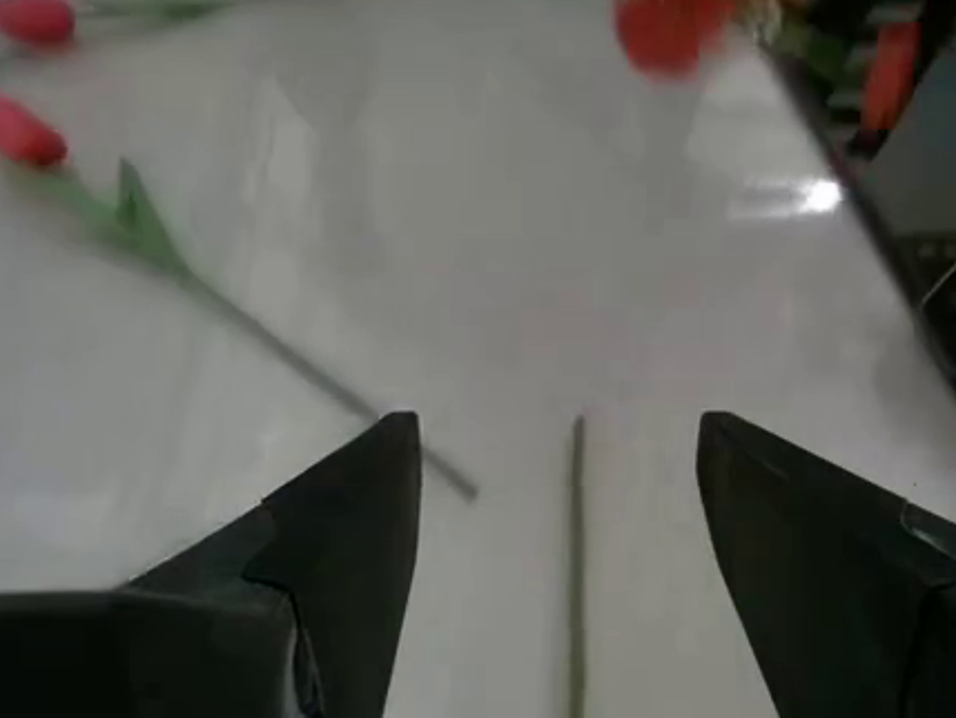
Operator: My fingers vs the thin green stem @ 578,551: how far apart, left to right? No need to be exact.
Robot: 2 centimeters to the right
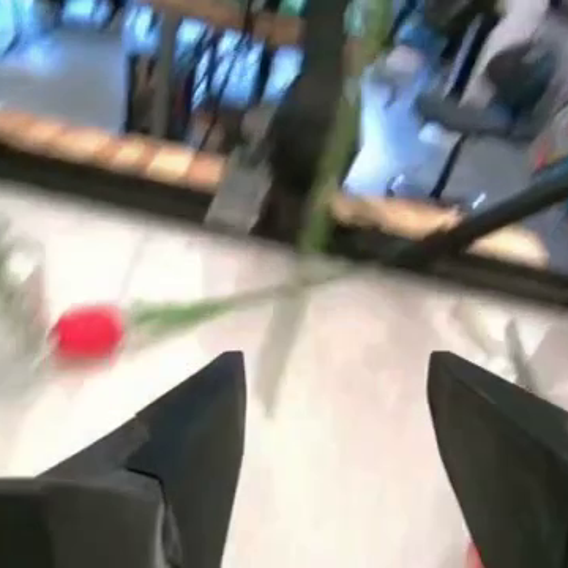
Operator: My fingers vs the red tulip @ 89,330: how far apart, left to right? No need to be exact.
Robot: 15 centimeters to the left
